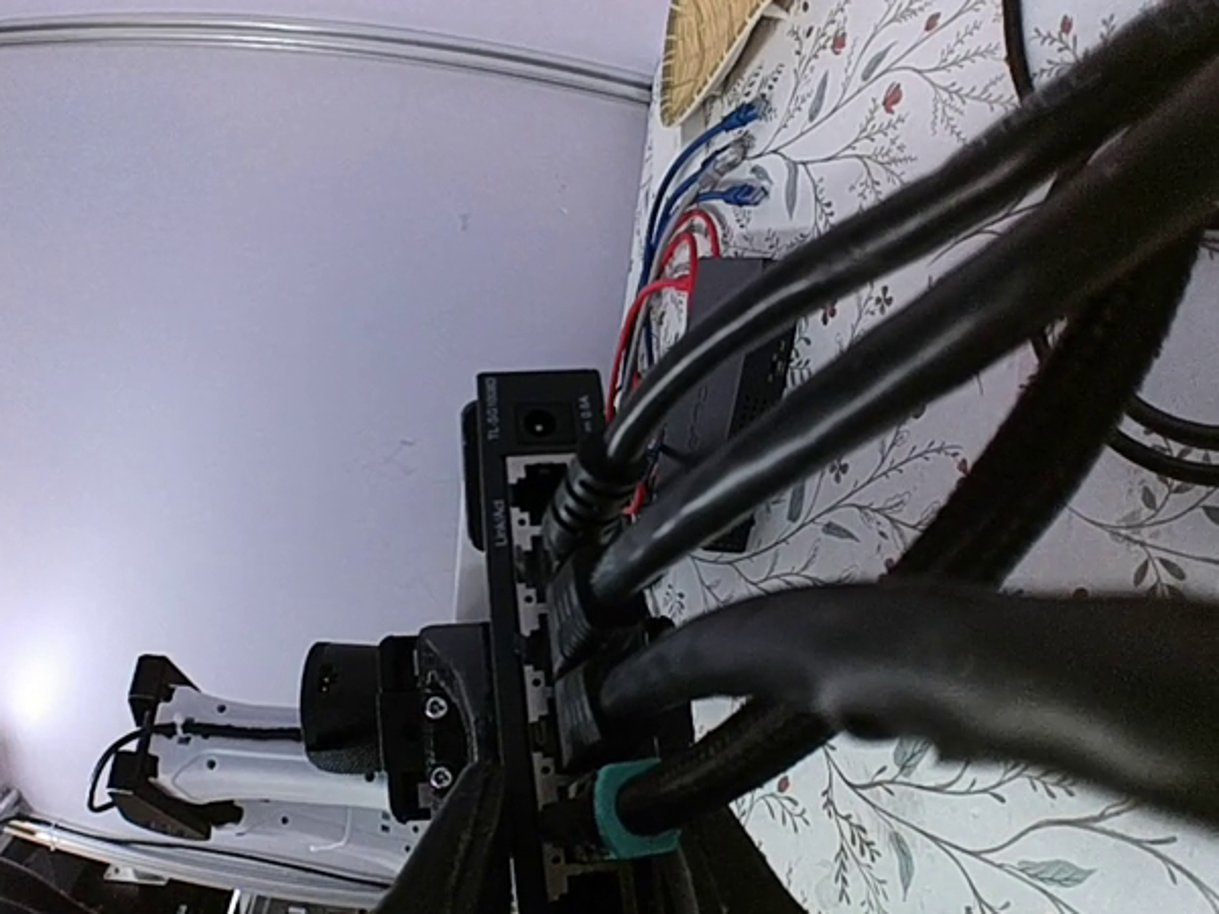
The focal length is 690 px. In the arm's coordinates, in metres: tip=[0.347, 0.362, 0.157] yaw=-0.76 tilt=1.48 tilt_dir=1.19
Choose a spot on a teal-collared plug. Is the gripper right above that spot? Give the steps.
Teal-collared plug: at (618, 807)
Where the gripper would land: (1155, 726)
Gap right in the image ≈ 0.029 m, after correcting for the viewing angle (in raw pixels, the point is left of the landing spot)
Gap up in the image ≈ -0.009 m
Image right, in the arm's axes = (cos(yaw), sin(yaw)) = (cos(-0.76), sin(-0.76)) = (0.725, -0.689)
Image up, in the arm's axes = (-sin(yaw), cos(yaw)) = (0.689, 0.725)
Move = gap right · image right + gap up · image up = 0.029 · (0.725, -0.689) + (-0.009) · (0.689, 0.725) = (0.015, -0.027) m
New position = tip + move = (0.347, 0.362) + (0.015, -0.027) = (0.362, 0.335) m
Length of the move = √(0.015² + (-0.027)²) = 0.031 m
Lined up (within 0.02 m)? 0.031 ≥ 0.02, so no
